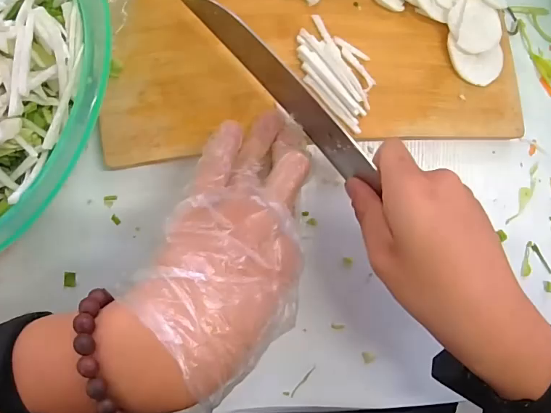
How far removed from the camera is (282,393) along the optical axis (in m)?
0.31

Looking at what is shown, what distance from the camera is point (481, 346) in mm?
212

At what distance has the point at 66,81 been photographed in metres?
0.22

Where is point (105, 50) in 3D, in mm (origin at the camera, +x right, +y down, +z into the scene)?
(-88, -88, 218)

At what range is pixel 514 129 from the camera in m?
0.32

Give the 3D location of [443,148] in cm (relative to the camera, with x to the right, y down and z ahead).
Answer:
(12.9, -4.9, 32.8)

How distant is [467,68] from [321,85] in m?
0.12

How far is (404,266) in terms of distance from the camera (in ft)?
0.76

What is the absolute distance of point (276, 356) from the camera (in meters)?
0.31

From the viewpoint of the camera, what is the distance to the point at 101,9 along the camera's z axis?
0.708 ft

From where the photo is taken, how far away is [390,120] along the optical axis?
1.000ft

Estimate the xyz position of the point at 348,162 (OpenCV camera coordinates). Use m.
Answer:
(0.046, -0.029, 0.283)

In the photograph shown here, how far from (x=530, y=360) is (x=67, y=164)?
0.896 ft

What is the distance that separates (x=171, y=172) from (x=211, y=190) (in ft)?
0.24

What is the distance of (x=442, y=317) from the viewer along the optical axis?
0.722 ft

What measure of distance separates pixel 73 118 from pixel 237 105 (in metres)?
0.11
